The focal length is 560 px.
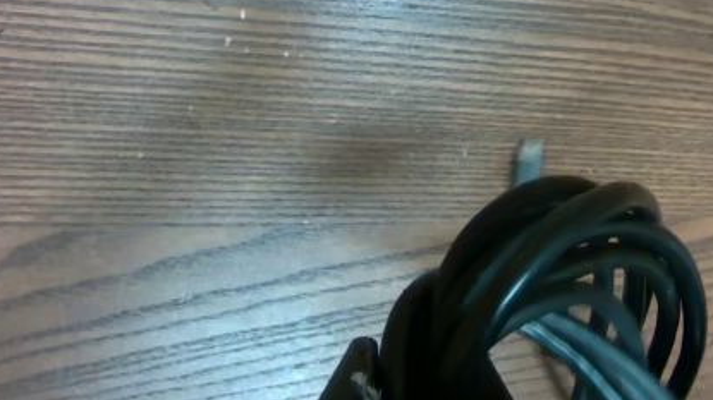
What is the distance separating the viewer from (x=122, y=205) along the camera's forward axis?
0.704 ft

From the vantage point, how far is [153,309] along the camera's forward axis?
0.229 meters

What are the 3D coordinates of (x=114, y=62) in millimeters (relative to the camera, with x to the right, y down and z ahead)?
(-81, -47, 199)

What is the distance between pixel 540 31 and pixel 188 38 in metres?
0.131

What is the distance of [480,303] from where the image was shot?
0.084 m

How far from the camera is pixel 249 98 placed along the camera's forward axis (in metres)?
0.208

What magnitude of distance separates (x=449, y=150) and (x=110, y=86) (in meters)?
0.124

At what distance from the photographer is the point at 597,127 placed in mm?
227

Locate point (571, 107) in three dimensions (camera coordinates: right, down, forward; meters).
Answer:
(0.090, -0.039, 0.222)

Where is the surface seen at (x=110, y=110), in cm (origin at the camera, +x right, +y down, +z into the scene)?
(-8.4, -3.1, 20.4)

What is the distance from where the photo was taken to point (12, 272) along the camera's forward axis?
0.218 meters

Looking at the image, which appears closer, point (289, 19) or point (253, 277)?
point (289, 19)

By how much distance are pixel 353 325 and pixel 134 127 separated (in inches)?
4.52

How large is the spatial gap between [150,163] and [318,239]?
0.067 m

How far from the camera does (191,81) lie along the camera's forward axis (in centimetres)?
20.4

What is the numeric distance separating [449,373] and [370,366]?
0.039ft

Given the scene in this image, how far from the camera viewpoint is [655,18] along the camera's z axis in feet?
0.703

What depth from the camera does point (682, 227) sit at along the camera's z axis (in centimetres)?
24.7

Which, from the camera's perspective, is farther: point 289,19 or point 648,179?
point 648,179

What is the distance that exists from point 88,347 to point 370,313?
10.9 cm
